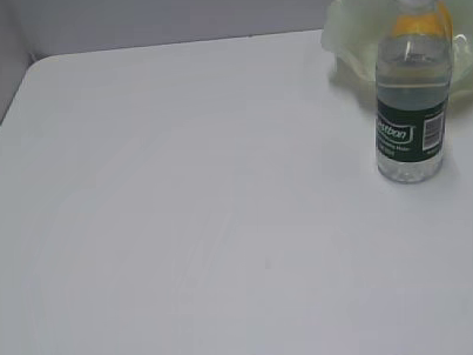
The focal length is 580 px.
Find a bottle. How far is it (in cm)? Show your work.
Position in the image: (413, 60)
Edges: (377, 85), (448, 85)
Span in the image = 448 − 377 = 71 px
Actual span ≈ 5.5 cm
Distance = focal length × actual span / span in the image = 580 × 5.5 / 71 = 44.9 cm
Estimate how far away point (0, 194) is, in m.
0.528
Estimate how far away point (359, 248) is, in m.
0.458
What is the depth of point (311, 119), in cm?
57.4
